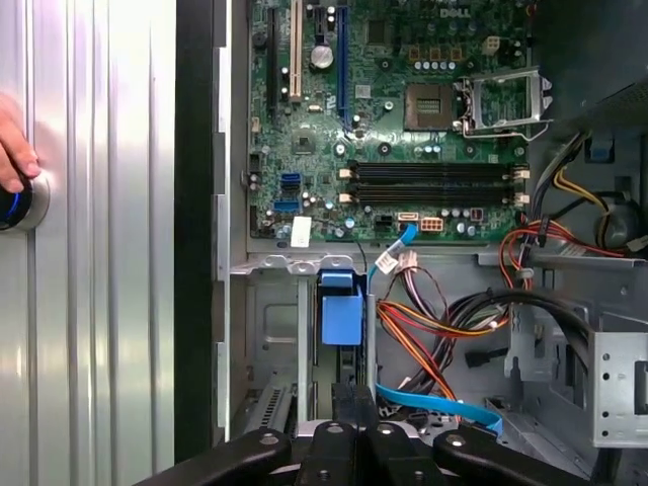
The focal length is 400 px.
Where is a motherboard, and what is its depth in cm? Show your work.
Location: (388, 103)
Edges: (250, 122), (524, 122)
Size in pixels = 524 - 250 = 274 px
True size ≈ 23.3 cm
Depth = focal length · true size / size in pixels = 400 · 23.3 / 274 = 34.0 cm
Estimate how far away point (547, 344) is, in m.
0.311
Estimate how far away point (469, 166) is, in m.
0.346
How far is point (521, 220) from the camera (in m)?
0.340
